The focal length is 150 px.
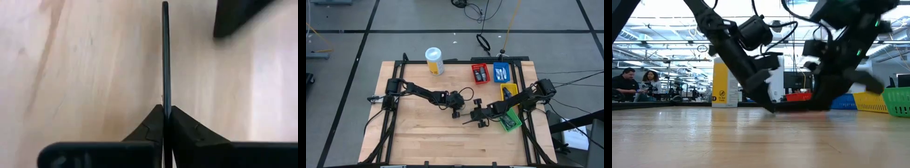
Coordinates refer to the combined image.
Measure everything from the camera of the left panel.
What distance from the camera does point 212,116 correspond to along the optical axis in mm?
129

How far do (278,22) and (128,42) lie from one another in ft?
0.632

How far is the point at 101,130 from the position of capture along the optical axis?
0.325 ft

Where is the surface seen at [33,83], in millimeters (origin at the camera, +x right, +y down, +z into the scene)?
(-71, -1, 91)

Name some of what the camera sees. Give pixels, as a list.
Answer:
- sachet (165,101)

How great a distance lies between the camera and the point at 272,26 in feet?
0.588

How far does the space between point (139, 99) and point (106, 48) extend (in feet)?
0.146

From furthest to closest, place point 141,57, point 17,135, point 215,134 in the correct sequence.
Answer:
point 141,57 → point 17,135 → point 215,134

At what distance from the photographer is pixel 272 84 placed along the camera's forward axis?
0.162 meters

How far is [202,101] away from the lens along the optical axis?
0.422 feet

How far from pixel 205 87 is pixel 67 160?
11.9 cm

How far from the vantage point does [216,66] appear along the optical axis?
14.0cm

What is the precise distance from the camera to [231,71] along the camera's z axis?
0.145 meters

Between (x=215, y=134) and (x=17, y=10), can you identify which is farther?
(x=17, y=10)

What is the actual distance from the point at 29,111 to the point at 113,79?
0.053 m

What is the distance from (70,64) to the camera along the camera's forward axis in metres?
0.100

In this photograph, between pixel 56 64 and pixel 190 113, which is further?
pixel 190 113

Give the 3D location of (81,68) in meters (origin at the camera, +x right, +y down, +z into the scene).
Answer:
(-0.046, -0.011, 0.101)
